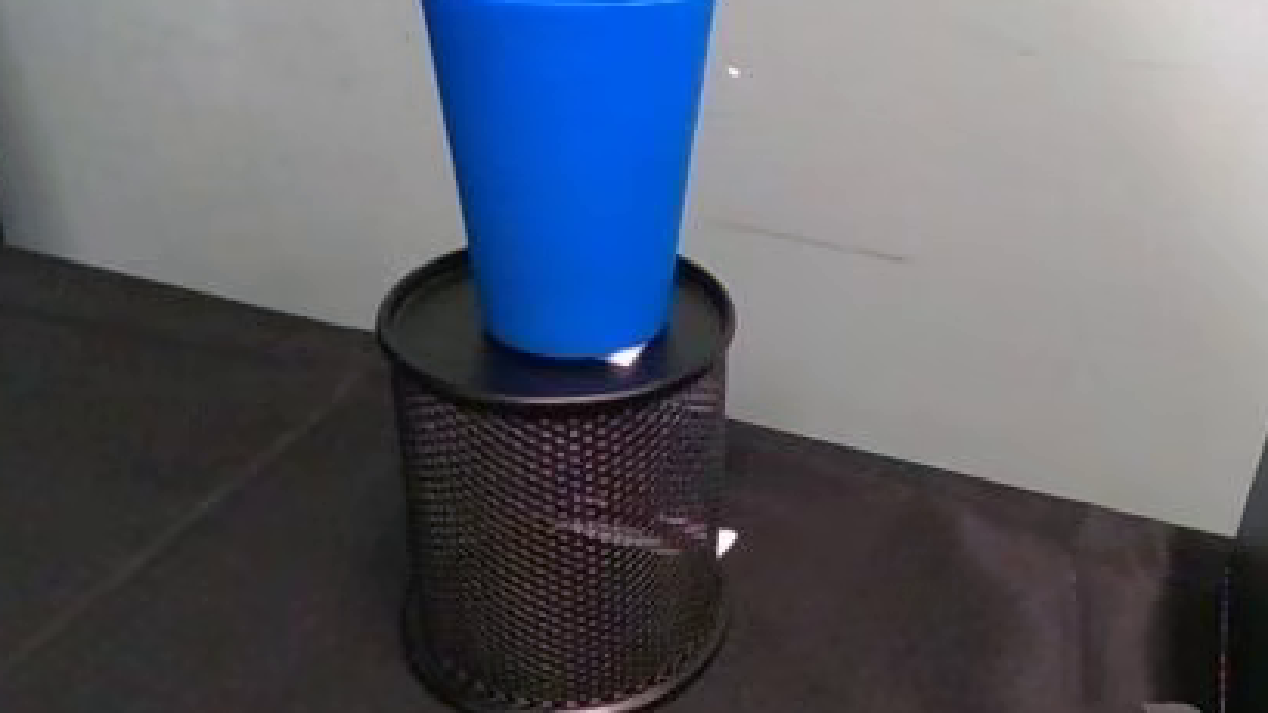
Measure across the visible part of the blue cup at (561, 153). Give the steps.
Physical span ≈ 4.9 cm
Endpoints: (454, 153), (689, 153)
Apparent span = 689 - 454 = 235 px
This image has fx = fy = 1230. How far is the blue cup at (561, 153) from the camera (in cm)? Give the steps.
Depth = focal length * physical span / apparent span = 1230 * 4.9 / 235 = 25.6 cm
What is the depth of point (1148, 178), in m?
0.61
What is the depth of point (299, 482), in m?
0.39
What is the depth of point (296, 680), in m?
0.31
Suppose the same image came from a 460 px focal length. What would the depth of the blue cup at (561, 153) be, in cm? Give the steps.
Depth = focal length * physical span / apparent span = 460 * 4.9 / 235 = 9.6 cm
